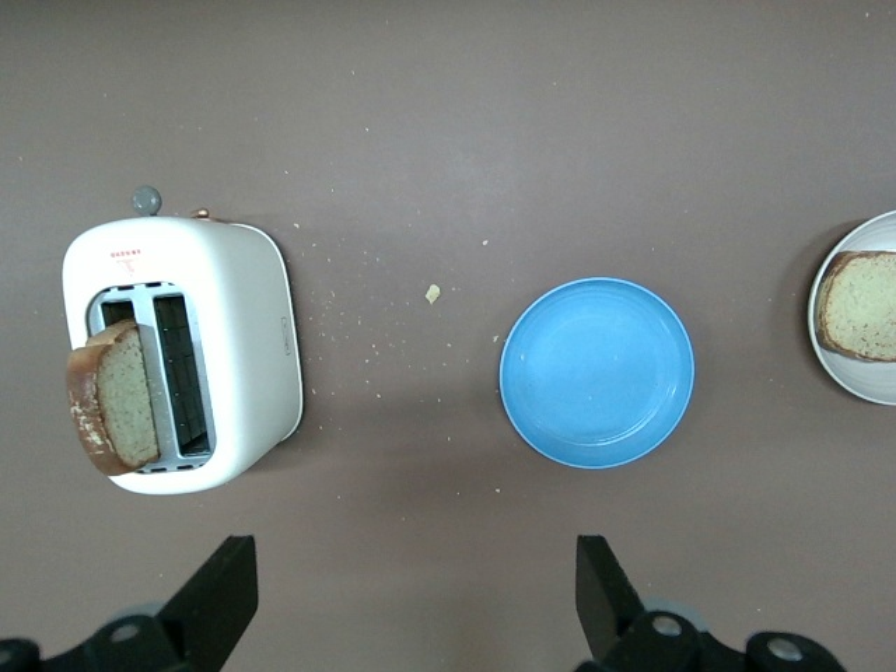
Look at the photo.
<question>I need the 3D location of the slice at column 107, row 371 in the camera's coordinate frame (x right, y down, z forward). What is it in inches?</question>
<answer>-9.5, 0.8, 14.8</answer>
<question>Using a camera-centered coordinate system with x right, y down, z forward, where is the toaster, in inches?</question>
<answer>-7.5, -1.8, 16.2</answer>
